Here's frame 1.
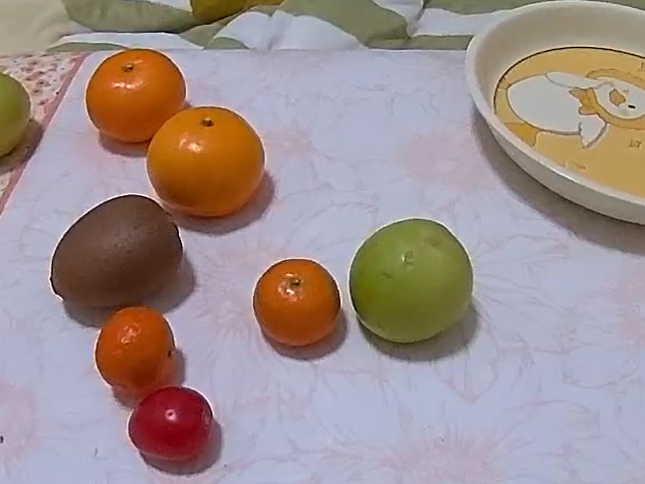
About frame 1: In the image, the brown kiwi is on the left.
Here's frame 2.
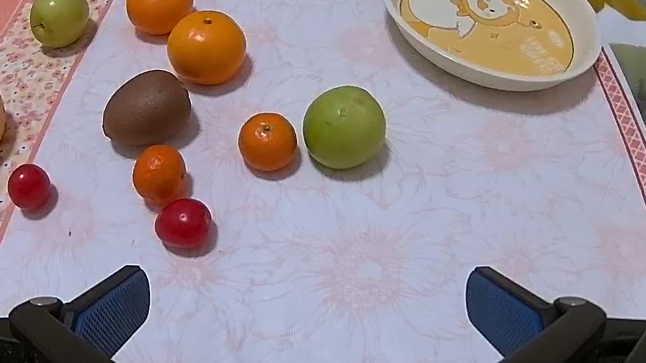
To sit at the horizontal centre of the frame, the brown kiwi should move right.
